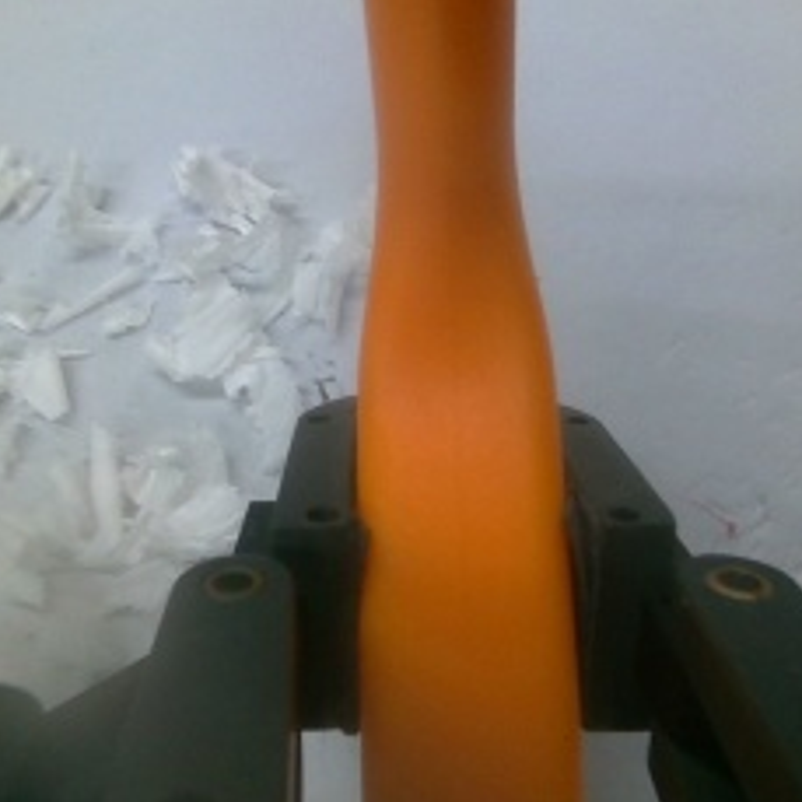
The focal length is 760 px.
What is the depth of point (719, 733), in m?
0.058
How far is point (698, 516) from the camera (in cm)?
16.1
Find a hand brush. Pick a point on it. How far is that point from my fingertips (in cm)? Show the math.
Where the fingertips would meet: at (437, 460), depth ~ 11.2 cm
Hand brush: at (460, 432), depth ~ 8.2 cm
Ahead = object depth - fingertip depth = 8.2 - 11.2 = -3.0 cm
Right of the fingertips ~ 0.0 cm
Down from the fingertips ~ -0.5 cm
Total distance = sqrt(ahead**2 + right**2 + down**2) = sqrt((-3.0)**2 + 0.0**2 + (-0.5)**2) = 3.0 cm
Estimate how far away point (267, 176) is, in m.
0.248
